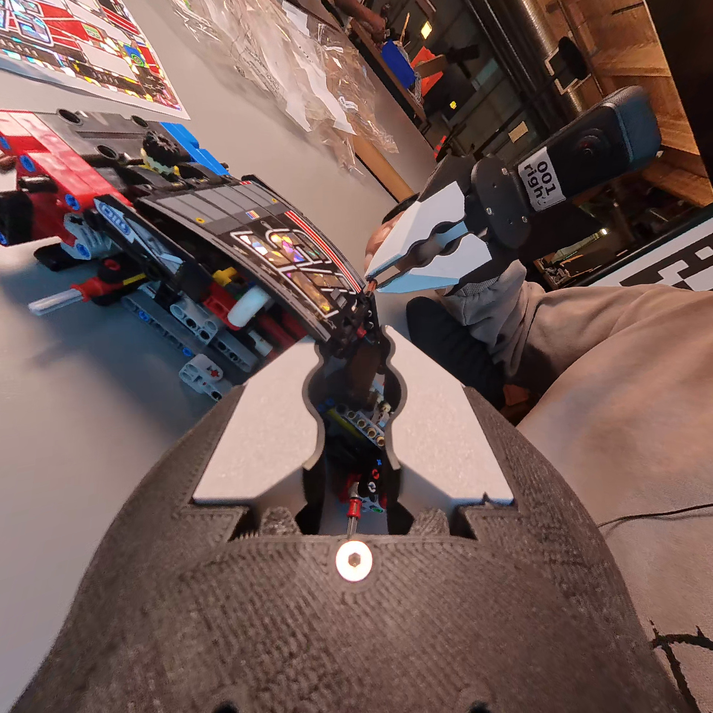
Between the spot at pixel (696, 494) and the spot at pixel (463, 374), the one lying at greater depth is the spot at pixel (463, 374).
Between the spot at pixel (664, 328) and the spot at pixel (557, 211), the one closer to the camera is the spot at pixel (664, 328).
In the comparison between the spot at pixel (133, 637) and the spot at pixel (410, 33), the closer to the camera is the spot at pixel (133, 637).
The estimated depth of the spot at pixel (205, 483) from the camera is 66 mm.
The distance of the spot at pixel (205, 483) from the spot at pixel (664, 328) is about 432 mm.
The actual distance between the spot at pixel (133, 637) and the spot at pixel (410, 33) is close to 5447 mm.
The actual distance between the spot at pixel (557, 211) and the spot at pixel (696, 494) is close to 1224 mm.
